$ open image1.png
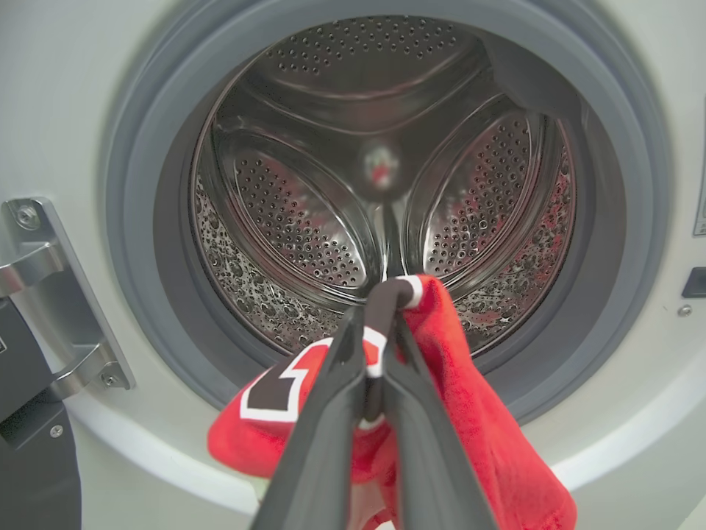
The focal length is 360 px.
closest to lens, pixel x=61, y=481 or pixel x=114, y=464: pixel x=61, y=481
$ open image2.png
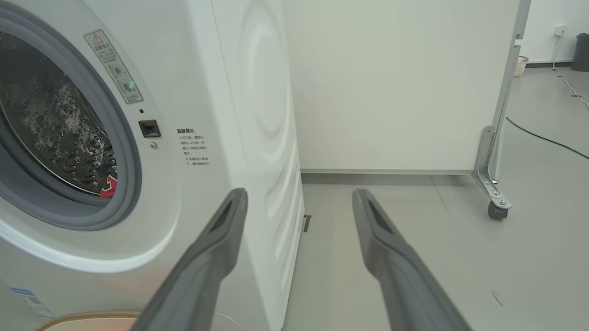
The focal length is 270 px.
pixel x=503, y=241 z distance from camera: 70cm
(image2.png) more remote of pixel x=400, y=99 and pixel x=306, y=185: pixel x=306, y=185
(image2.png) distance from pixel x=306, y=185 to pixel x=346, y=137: 25cm
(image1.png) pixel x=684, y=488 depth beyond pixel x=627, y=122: 10cm
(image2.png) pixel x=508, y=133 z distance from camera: 129cm
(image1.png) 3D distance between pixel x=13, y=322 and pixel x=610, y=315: 33cm
